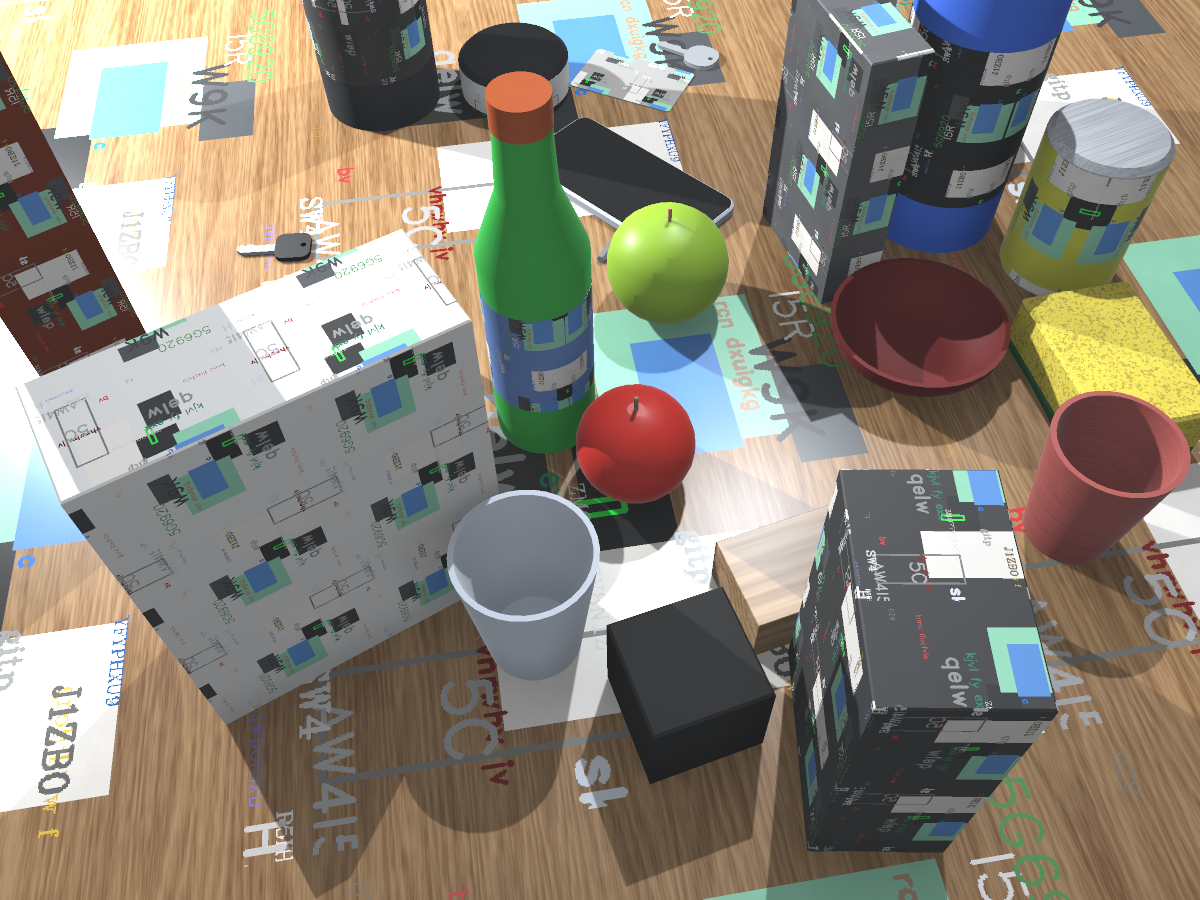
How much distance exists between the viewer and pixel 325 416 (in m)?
0.429

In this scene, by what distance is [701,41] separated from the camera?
2.943ft

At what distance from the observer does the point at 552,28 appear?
35.88 inches

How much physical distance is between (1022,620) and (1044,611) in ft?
0.681

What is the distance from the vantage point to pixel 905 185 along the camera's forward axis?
71.4cm

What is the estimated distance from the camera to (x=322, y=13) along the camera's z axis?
76.0 cm

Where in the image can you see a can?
(512, 56)

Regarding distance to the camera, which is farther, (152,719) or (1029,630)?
(152,719)

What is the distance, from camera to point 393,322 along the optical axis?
43.6 centimetres

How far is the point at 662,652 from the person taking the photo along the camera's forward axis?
50.4 cm

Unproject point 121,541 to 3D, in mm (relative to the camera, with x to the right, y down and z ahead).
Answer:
(-184, 35, 416)

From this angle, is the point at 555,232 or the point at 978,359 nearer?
the point at 555,232

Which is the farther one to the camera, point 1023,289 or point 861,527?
point 1023,289

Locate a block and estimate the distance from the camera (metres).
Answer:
[688,684], 0.495 metres

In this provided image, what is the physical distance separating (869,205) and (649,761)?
359 mm

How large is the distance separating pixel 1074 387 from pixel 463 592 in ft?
1.228

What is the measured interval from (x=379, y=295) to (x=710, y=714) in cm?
23.4

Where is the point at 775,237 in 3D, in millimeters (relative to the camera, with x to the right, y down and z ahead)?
(123, -148, 756)

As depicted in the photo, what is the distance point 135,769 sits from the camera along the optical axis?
21.14 inches
